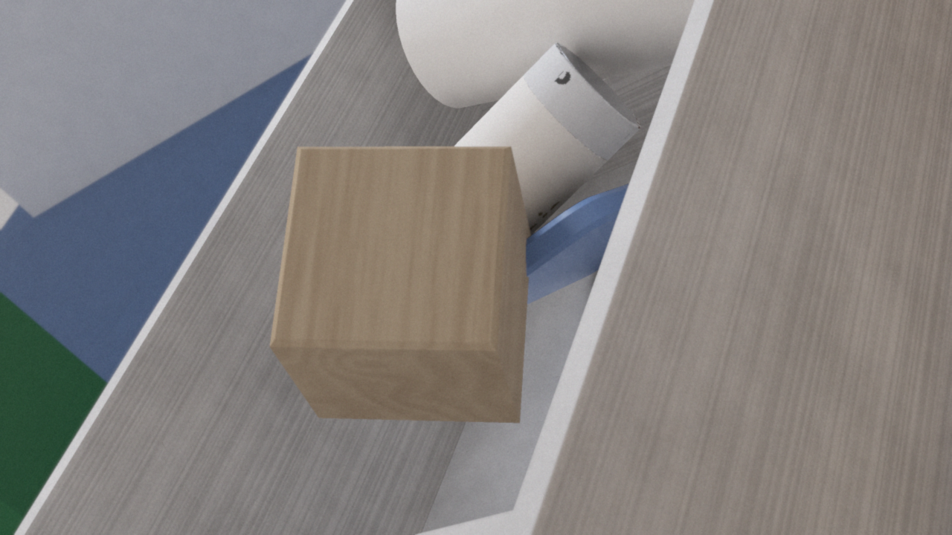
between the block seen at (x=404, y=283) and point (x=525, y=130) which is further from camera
point (x=525, y=130)
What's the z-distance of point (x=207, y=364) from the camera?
44.3 cm
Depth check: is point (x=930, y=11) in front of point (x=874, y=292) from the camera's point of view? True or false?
false
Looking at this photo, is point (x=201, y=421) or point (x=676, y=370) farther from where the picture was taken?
point (x=201, y=421)
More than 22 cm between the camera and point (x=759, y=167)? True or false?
true
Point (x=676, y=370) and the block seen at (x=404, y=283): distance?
8.5 cm
